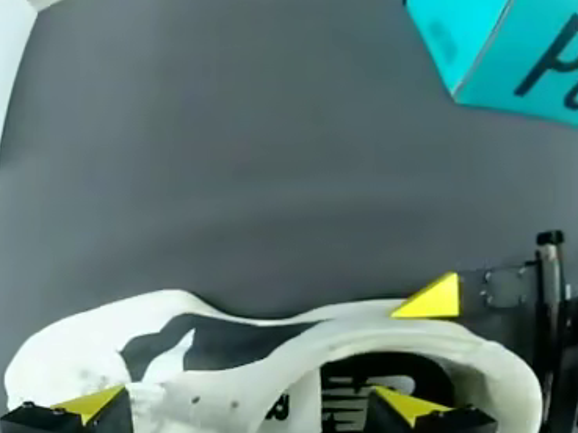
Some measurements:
farther from camera: the point at (373, 336) than the point at (484, 126)? Write 1 for yes and 0 for no.
Answer: 0
closer to camera: the point at (287, 234) or the point at (36, 82)?
Answer: the point at (287, 234)
How far off is the point at (7, 261) from whoever took this picture? No need to be exact.
Answer: 21cm
How much distance lies between the point at (287, 234) and the point at (265, 382), point to point? No need to be exact.
Answer: 12cm
